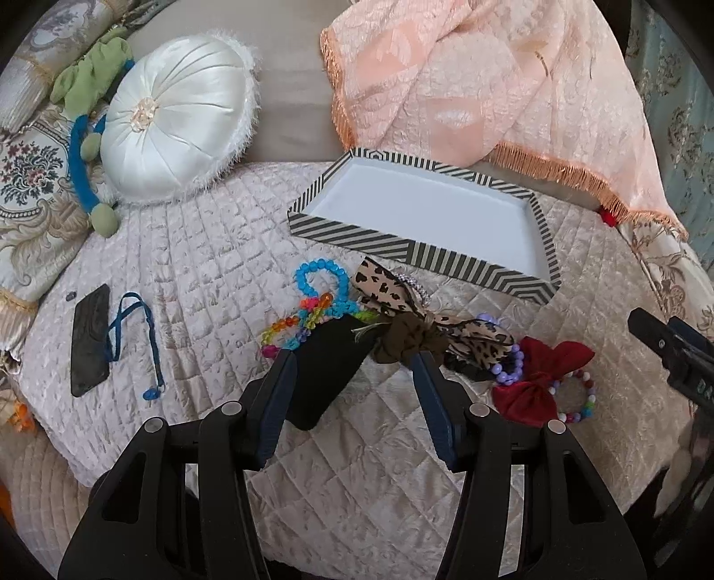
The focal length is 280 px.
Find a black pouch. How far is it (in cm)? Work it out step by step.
Position in the image: (330, 357)
Endpoints: (300, 345), (348, 382)
Apparent span = sqrt((348 - 300)^2 + (382 - 345)^2) = 61 px
True span: about 4.5 cm
Distance = focal length * true span / apparent span = 280 * 4.5 / 61 = 20.7 cm
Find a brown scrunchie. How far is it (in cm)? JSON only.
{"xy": [410, 335], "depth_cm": 21.7}
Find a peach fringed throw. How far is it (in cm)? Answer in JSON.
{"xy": [405, 83], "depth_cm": 36.7}
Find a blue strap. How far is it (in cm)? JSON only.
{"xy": [150, 393], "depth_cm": 19.0}
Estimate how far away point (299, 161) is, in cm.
53.2
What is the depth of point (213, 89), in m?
0.329
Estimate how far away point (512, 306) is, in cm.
26.9
